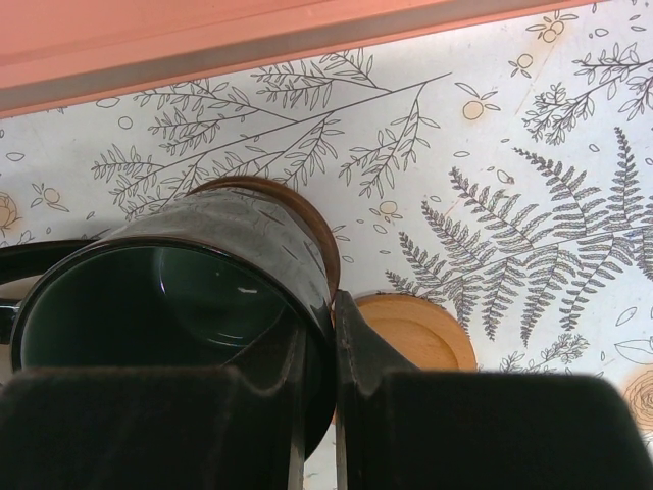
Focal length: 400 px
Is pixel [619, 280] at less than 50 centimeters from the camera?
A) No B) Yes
B) Yes
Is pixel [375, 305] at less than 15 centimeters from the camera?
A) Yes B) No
B) No
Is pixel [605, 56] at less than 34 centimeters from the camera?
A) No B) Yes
B) Yes
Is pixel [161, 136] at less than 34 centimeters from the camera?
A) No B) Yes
B) Yes
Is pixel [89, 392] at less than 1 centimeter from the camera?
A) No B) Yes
A) No
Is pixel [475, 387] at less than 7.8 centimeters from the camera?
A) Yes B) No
A) Yes
